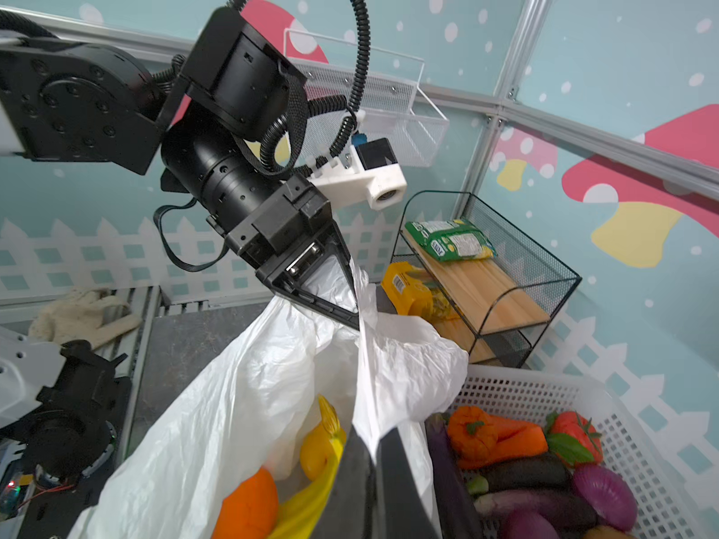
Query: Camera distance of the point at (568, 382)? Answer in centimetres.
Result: 48.7 centimetres
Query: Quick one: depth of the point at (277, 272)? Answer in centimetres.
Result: 21.6 centimetres
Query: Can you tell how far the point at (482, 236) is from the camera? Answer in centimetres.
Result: 61.7 centimetres
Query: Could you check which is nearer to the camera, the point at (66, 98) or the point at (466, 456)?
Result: the point at (66, 98)
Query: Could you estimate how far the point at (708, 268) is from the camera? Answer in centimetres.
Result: 39.9 centimetres
